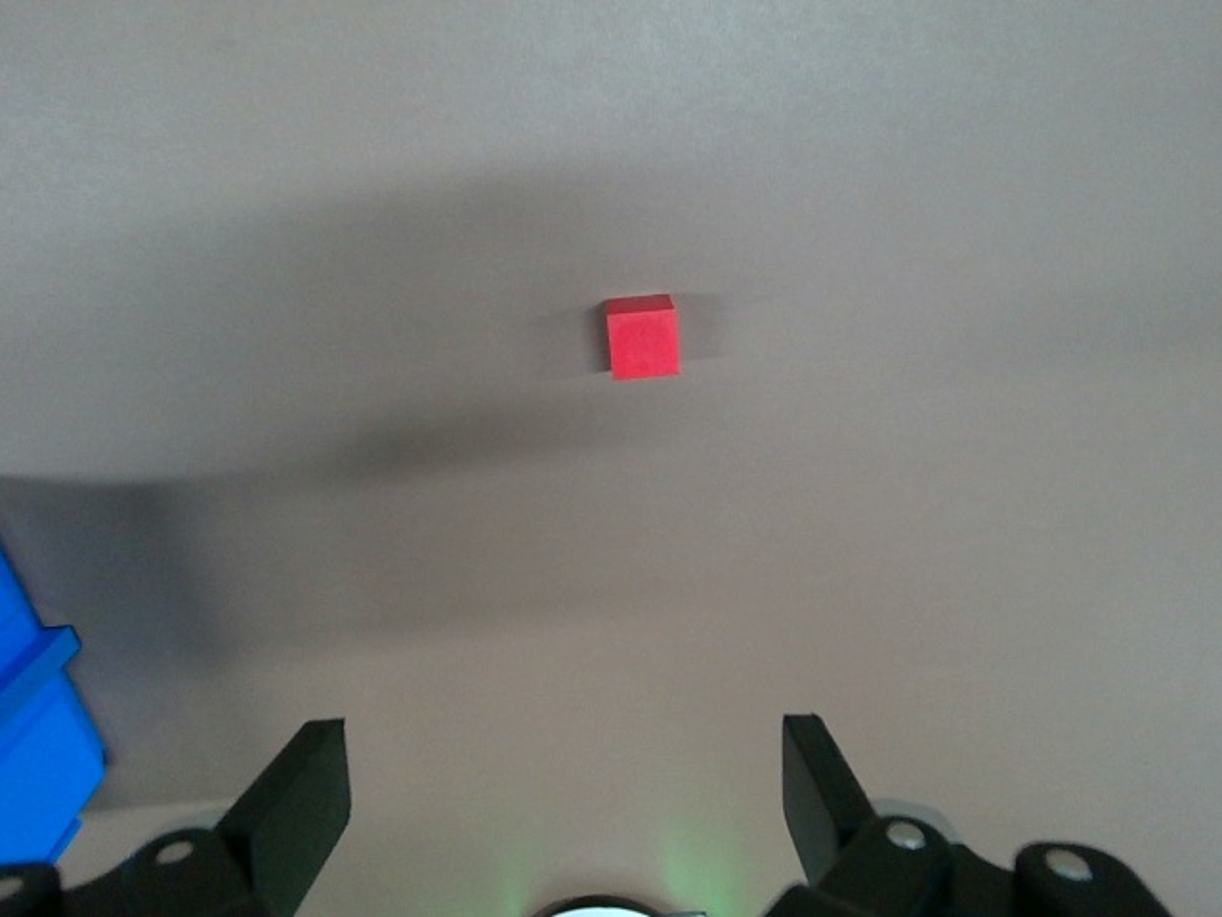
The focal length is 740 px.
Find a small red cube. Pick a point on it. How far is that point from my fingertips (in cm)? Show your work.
Where the fingertips would meet: at (566, 730), depth ≈ 16.4 cm
Small red cube: at (642, 337), depth ≈ 37.8 cm
Ahead = object depth − fingertip depth = 37.8 − 16.4 = 21.4 cm
Right of the fingertips ≈ 2.5 cm
Down from the fingertips ≈ -12.3 cm
Total distance = √(ahead² + right² + down²) = √(21.4² + 2.5² + (-12.3)²) = 24.8 cm
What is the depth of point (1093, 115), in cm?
36.8
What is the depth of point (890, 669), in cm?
51.7
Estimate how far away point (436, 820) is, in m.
0.569
